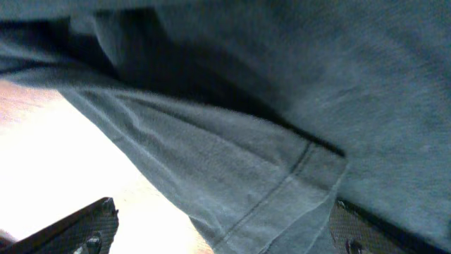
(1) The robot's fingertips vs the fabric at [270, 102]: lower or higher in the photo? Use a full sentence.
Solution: The robot's fingertips are lower in the photo.
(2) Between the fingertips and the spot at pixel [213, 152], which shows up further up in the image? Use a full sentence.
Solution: In the image, the spot at pixel [213, 152] appears further up.
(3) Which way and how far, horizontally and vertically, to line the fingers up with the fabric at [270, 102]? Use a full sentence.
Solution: You point straight at the fabric at [270, 102] after moving 2.9 centimeters right and 2.5 centimeters up.
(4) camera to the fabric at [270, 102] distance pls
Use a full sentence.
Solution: Measured from the camera, the fabric at [270, 102] is 14.2 centimeters away.
